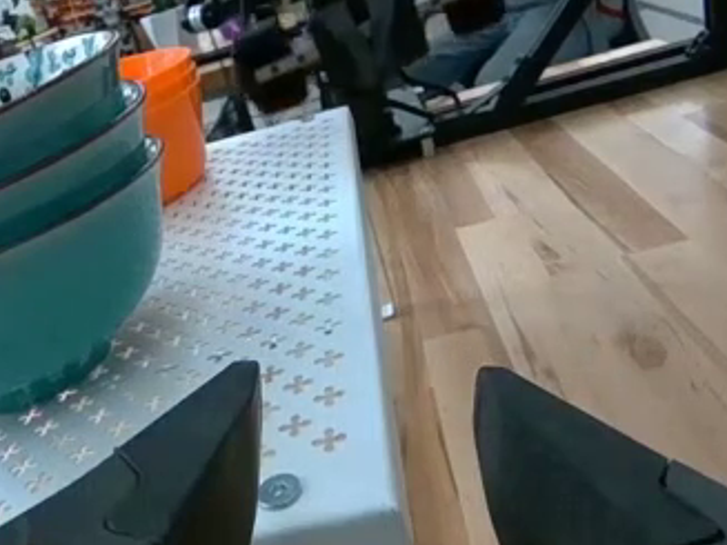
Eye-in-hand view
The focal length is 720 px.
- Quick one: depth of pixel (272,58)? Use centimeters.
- 51.7 cm
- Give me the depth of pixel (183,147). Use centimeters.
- 33.5 cm
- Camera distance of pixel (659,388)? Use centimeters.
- 35.2 cm
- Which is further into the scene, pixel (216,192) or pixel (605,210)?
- Pixel (605,210)
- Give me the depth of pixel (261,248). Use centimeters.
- 26.4 cm
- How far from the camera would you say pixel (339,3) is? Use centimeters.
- 49.6 cm
